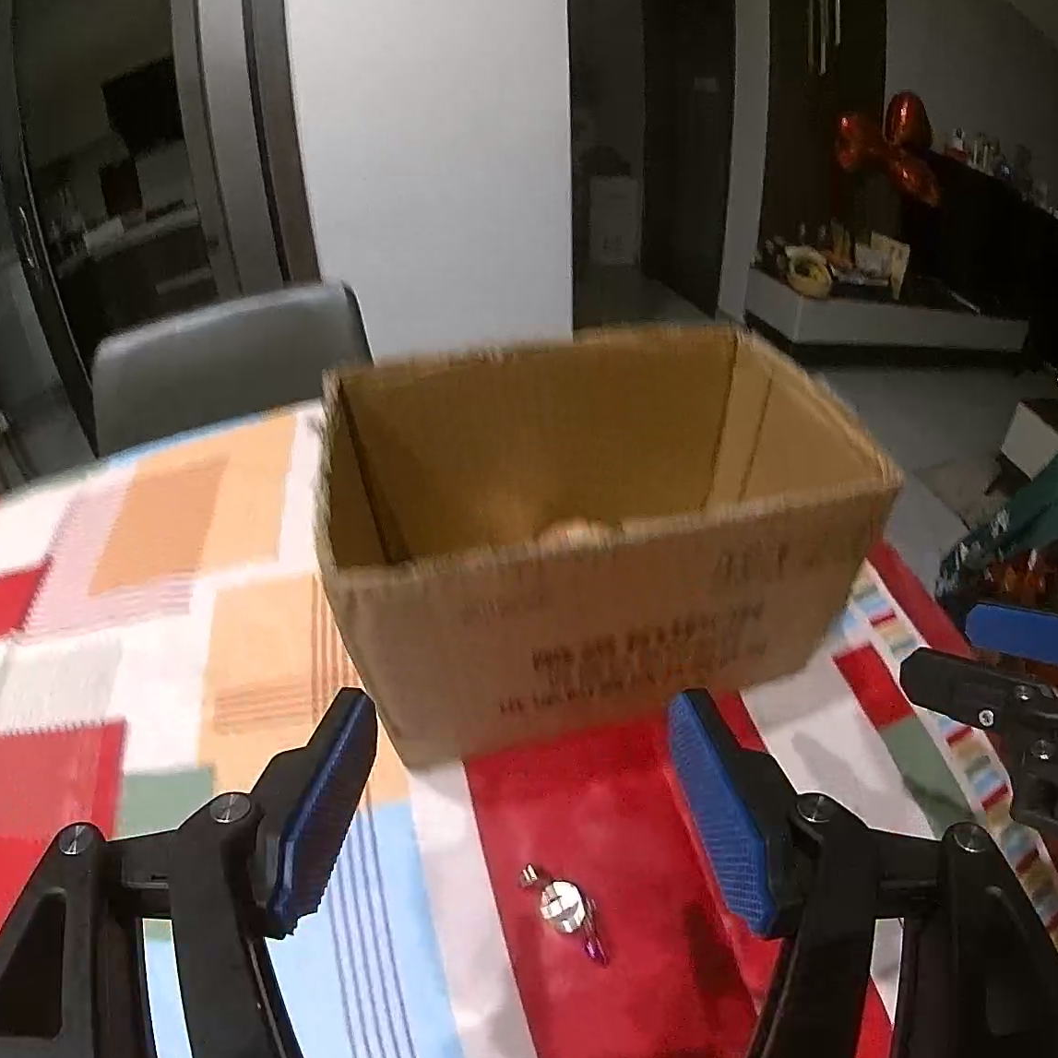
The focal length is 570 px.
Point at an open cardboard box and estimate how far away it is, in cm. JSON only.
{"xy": [603, 571], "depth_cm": 18.7}
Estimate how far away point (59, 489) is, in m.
0.490
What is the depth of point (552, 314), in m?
1.340
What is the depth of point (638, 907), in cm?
22.0
